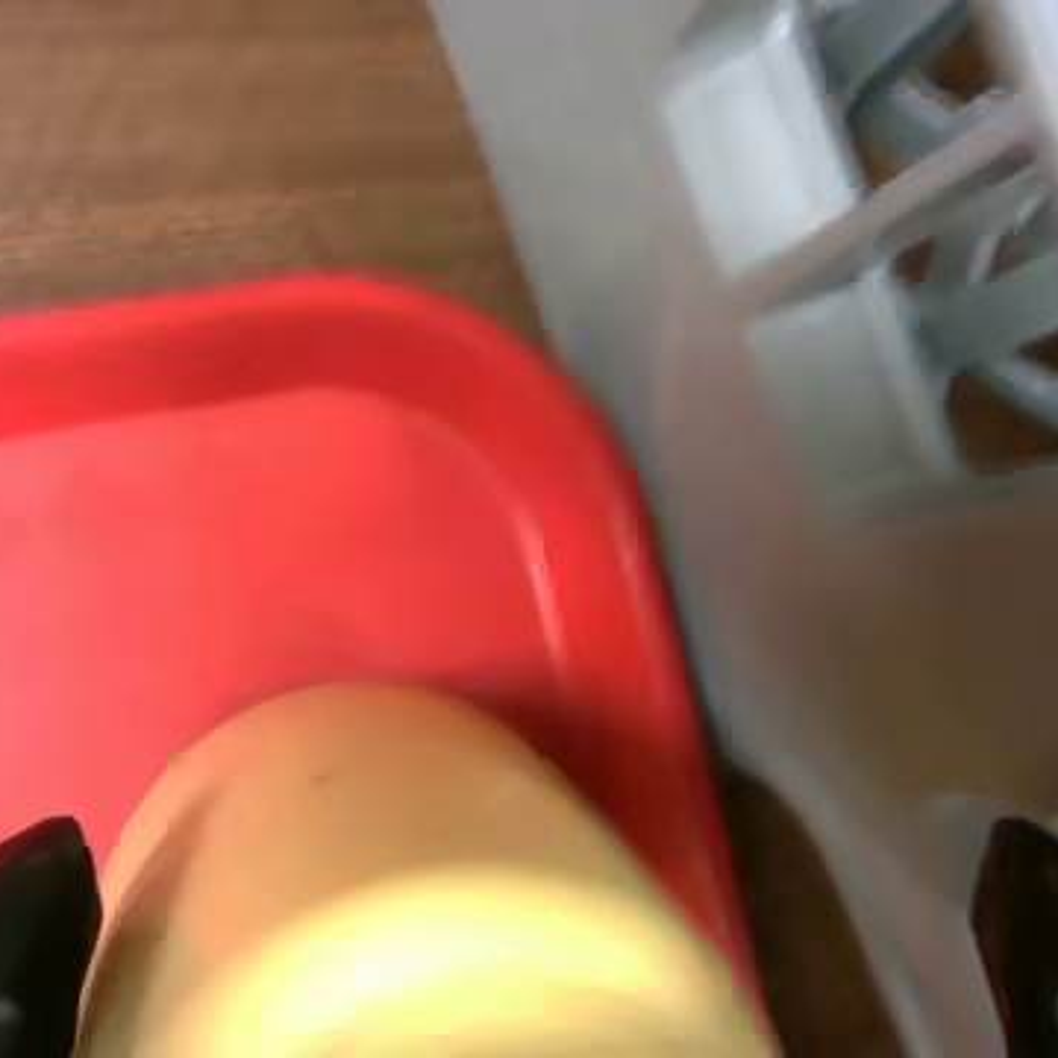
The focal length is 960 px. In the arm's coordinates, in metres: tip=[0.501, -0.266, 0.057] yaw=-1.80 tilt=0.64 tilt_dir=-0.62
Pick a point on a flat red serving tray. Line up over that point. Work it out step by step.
Flat red serving tray: at (192, 504)
Going straight down, the gripper lands at: (537, 868)
Offset right in the picture ≈ -0.039 m
Offset up in the picture ≈ 0.044 m
Picture right, in the arm's axes = (cos(yaw), sin(yaw)) = (cos(-1.80), sin(-1.80)) = (-0.227, -0.974)
Picture up, in the arm's axes = (-sin(yaw), cos(yaw)) = (0.974, -0.227)
Move = offset right × picture right + offset up × picture up = -0.039 × (-0.227, -0.974) + 0.044 × (0.974, -0.227) = (0.052, 0.028) m
Goal = tip + move = (0.501, -0.266) + (0.052, 0.028) = (0.553, -0.238) m
Distance to move = √(0.052² + 0.028²) = 0.059 m
Lined up to begin with (within 0.02 m)? 0.059 ≥ 0.02, so no
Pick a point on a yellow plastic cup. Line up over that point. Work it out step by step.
Yellow plastic cup: at (386, 865)
Going straight down, the gripper lands at: (537, 868)
Offset right in the picture ≈ -0.017 m
Offset up in the picture ≈ 0.005 m
Picture right, in the arm's axes = (cos(yaw), sin(yaw)) = (cos(-1.80), sin(-1.80)) = (-0.227, -0.974)
Picture up, in the arm's axes = (-sin(yaw), cos(yaw)) = (0.974, -0.227)
Move = offset right × picture right + offset up × picture up = -0.017 × (-0.227, -0.974) + 0.005 × (0.974, -0.227) = (0.009, 0.015) m
Goal = tip + move = (0.501, -0.266) + (0.009, 0.015) = (0.510, -0.251) m
Distance to move = √(0.009² + 0.015²) = 0.017 m
Lined up to begin with (within 0.02 m)? 0.017 < 0.02, so yes
